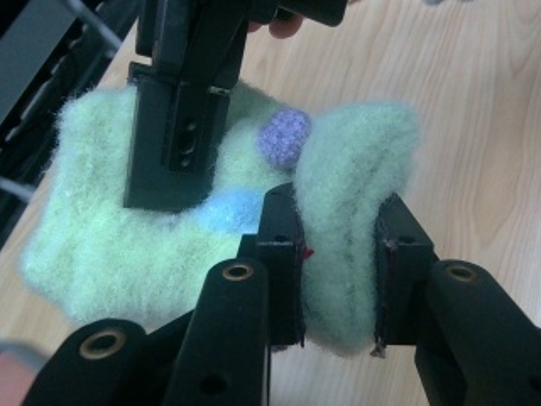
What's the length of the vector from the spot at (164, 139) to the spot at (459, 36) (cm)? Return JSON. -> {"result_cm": 27.7}
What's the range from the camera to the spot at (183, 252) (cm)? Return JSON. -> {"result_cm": 9.3}
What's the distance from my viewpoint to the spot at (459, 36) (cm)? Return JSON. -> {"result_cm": 27.6}
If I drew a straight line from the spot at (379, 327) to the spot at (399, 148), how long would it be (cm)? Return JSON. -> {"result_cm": 4.2}
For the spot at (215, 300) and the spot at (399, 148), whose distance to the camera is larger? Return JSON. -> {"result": "spot at (399, 148)"}
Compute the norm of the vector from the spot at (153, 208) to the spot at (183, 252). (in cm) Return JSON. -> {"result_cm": 1.4}
